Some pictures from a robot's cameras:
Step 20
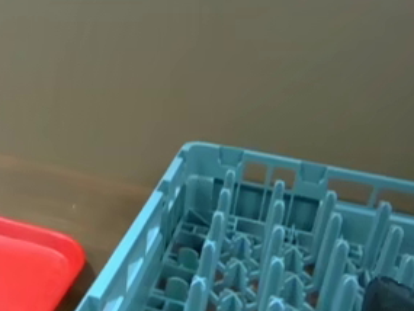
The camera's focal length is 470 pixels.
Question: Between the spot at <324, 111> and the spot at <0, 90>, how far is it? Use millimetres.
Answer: 449

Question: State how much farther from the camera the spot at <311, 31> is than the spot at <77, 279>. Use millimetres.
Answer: 120

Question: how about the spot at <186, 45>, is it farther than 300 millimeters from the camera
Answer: yes

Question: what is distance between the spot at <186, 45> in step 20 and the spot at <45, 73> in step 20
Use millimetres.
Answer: 207

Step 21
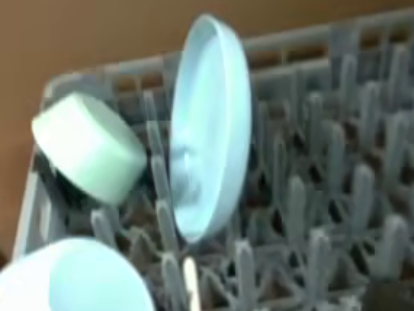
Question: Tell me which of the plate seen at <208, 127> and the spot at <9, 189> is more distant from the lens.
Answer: spot at <9, 189>

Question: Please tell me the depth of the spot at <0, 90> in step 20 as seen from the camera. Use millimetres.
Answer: 656

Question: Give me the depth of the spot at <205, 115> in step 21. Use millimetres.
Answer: 448

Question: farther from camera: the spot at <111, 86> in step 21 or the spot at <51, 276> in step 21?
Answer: spot at <111, 86> in step 21

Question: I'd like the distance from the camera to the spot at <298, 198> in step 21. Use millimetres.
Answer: 386

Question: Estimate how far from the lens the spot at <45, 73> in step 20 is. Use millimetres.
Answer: 637

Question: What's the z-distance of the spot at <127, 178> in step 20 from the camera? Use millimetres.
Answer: 668

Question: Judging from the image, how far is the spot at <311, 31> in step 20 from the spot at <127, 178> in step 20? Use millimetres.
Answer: 312

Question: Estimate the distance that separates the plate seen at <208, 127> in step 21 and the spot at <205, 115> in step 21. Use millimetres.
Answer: 13

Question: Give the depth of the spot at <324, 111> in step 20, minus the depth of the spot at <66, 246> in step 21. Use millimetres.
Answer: 288

